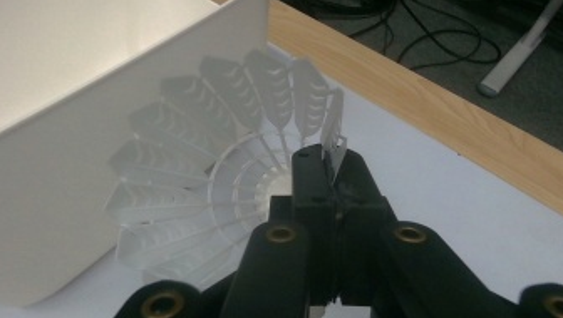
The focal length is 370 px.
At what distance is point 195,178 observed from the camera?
16.4 cm

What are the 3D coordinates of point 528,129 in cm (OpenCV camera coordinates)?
(83.2, -9.9, 120.4)

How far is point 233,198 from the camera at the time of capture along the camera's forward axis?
0.168 metres

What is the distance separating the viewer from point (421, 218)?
0.292 m

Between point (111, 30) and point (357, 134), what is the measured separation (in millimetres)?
255

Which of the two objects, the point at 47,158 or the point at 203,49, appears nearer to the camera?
the point at 47,158

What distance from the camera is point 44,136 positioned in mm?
156

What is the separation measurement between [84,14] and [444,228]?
0.357 meters

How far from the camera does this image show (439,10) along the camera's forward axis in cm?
158.3

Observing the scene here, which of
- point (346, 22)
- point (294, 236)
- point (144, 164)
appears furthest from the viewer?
point (346, 22)

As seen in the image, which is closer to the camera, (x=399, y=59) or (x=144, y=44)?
(x=144, y=44)

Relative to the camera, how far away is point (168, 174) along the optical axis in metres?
0.160

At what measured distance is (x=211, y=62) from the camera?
0.151 m

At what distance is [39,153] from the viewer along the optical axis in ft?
0.525

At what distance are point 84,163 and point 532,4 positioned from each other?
199.9cm

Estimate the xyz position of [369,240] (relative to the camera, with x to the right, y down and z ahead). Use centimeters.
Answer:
(1.9, 1.7, 7.8)

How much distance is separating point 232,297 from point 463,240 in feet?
0.900

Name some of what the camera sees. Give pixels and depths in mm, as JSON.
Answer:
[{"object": "shuttlecock", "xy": [201, 174], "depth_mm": 165}]
